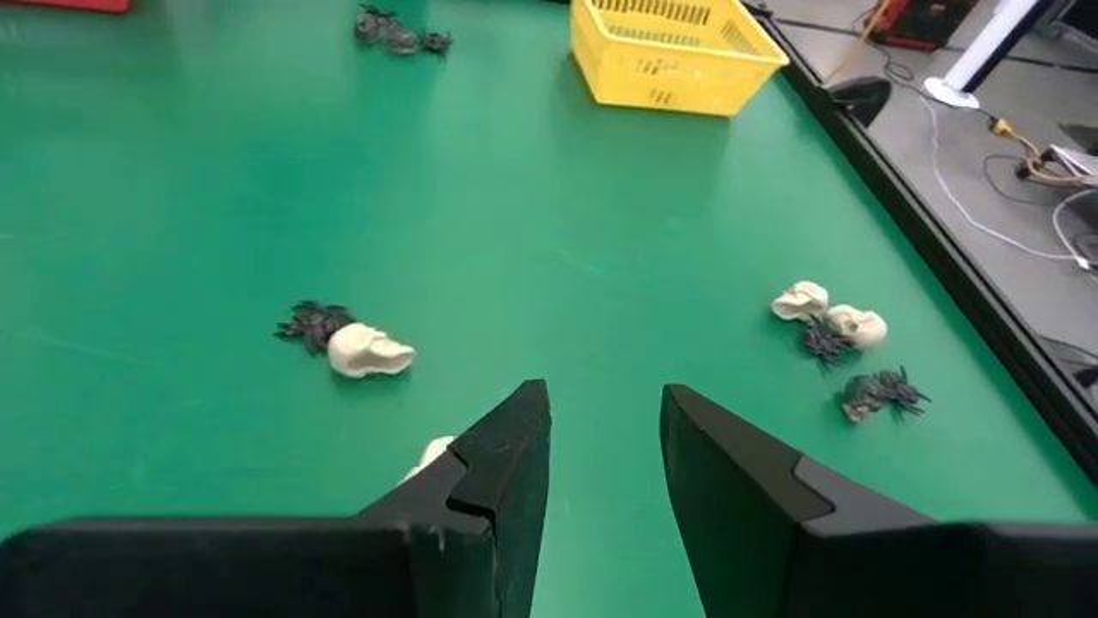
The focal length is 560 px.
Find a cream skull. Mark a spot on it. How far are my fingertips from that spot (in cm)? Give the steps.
Where the fingertips would meet: at (611, 406), depth ≈ 10.9 cm
Cream skull: at (802, 301), depth ≈ 31.9 cm
Ahead = object depth - fingertip depth = 31.9 - 10.9 = 21.0 cm
Right of the fingertips ≈ 13.0 cm
Down from the fingertips ≈ -2.4 cm
Distance = √(ahead² + right² + down²) = √(21.0² + 13.0² + (-2.4)²) = 24.8 cm
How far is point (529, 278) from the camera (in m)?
0.30
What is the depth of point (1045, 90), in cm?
333.8
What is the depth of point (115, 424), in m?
0.20
